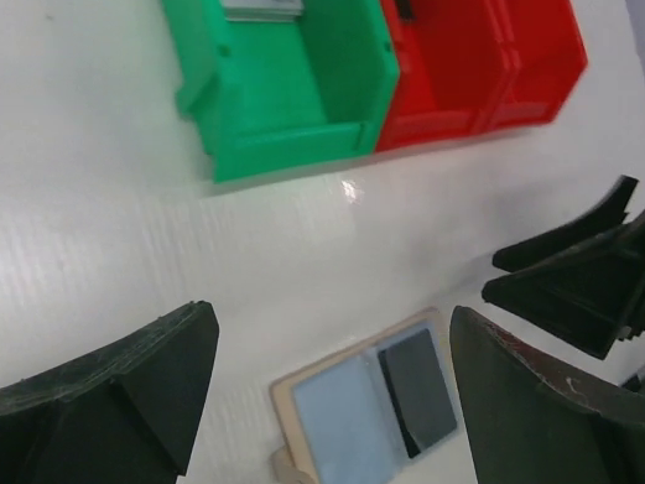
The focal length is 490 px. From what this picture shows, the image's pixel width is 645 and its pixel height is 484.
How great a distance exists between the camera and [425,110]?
1.385 feet

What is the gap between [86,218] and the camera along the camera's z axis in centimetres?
27.4

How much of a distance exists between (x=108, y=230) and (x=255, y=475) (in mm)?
173

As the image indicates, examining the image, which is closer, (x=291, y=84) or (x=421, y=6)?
(x=291, y=84)

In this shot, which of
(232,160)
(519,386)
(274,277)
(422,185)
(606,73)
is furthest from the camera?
(606,73)

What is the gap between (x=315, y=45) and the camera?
35.7 cm

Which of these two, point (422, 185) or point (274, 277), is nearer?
point (274, 277)

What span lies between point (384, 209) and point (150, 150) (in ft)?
0.587

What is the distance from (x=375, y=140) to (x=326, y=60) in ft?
0.225

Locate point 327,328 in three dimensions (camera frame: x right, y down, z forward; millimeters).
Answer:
(4, 62, 343)

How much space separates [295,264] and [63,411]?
26.6 centimetres

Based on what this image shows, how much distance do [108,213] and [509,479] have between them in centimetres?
25.5

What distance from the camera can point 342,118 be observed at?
0.350 m

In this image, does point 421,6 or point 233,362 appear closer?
point 233,362

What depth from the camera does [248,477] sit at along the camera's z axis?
298 millimetres

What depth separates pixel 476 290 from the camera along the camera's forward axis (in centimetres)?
42.7

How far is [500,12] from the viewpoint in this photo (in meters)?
0.373

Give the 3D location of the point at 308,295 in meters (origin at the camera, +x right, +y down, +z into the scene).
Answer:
(-0.009, 0.037, 0.339)

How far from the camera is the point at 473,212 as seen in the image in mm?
441

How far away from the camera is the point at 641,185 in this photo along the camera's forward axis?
0.621 m

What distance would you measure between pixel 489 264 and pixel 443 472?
186 mm

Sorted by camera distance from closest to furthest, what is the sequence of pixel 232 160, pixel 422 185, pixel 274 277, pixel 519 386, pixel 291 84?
pixel 519 386
pixel 232 160
pixel 274 277
pixel 291 84
pixel 422 185

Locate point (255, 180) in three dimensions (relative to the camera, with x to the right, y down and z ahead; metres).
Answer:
(-0.045, -0.041, 0.331)
